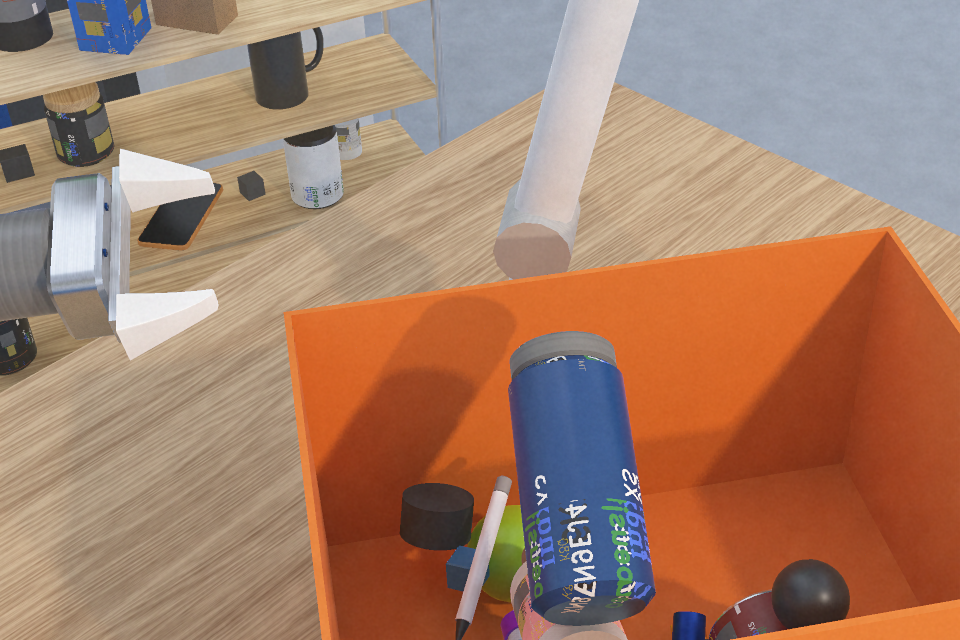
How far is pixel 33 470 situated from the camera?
106.8 cm

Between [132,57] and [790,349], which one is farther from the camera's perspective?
[132,57]

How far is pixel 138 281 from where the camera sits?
2047 mm

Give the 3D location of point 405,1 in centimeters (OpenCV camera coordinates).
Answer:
(-9.6, -41.0, 177.0)

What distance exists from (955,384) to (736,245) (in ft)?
1.443

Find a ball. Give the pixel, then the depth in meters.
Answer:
(809, 594), 0.801 meters

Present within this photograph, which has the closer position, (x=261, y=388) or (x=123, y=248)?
(x=123, y=248)

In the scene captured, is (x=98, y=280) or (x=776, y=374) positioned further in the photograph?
(x=776, y=374)

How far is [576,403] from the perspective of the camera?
0.743 m

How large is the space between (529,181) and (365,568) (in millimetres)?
299

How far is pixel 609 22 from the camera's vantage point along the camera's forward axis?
34.76 inches

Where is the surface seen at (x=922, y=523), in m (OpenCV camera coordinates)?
(0.294, 0.135, 0.913)

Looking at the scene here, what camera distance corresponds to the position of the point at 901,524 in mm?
947

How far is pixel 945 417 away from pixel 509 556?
0.955 ft

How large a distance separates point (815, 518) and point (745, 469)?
6.2 centimetres

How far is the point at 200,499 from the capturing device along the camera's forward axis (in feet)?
3.406

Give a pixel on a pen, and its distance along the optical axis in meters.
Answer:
(482,556), 0.877 meters

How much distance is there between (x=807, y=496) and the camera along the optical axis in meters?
1.016

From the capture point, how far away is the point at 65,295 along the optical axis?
766 mm
